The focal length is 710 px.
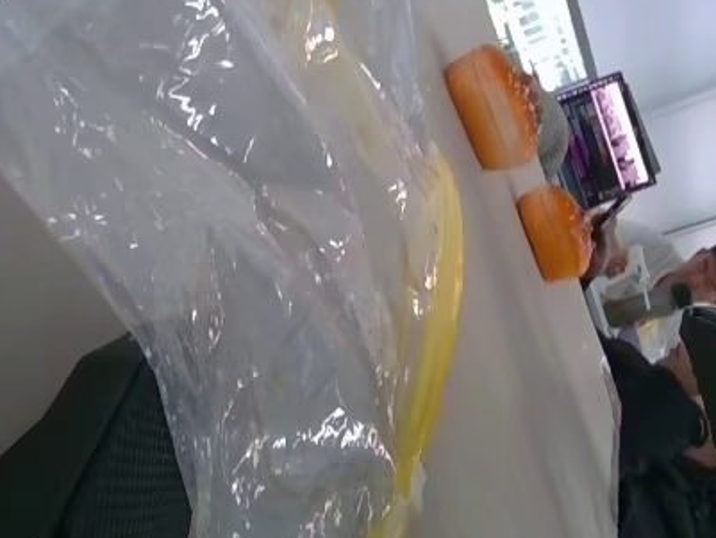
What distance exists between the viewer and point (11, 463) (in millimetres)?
66

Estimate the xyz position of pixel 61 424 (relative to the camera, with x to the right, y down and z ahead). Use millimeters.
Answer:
(-29, 15, 70)

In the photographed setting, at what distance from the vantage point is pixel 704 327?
9.4 cm

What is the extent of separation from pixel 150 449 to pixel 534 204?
19.02 inches

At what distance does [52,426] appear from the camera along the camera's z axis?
0.229ft

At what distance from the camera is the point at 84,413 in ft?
0.233

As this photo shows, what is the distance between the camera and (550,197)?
0.528 m

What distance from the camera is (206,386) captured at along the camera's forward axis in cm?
9.1

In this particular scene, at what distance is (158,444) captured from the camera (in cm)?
7.8

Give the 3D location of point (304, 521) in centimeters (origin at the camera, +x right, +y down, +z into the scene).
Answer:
(-0.8, 3.7, 10.3)

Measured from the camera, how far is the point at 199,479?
0.088m

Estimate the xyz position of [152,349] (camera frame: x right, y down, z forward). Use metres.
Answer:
(-0.024, 0.010, 0.084)

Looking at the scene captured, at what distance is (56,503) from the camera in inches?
2.45
